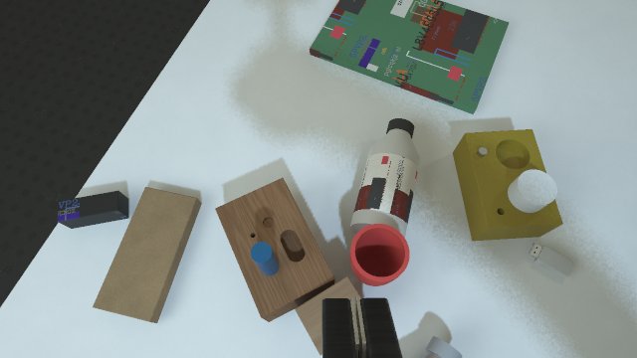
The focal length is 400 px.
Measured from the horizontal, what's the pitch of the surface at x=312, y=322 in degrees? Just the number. 0
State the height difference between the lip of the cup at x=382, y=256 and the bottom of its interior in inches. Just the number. 3
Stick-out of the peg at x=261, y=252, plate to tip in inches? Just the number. 2
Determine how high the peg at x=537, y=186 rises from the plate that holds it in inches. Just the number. 1
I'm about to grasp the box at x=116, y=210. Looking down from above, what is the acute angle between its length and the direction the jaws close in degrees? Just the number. 10
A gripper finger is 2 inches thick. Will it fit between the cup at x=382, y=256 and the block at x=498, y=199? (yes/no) Yes
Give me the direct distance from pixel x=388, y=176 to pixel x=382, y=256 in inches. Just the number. 3
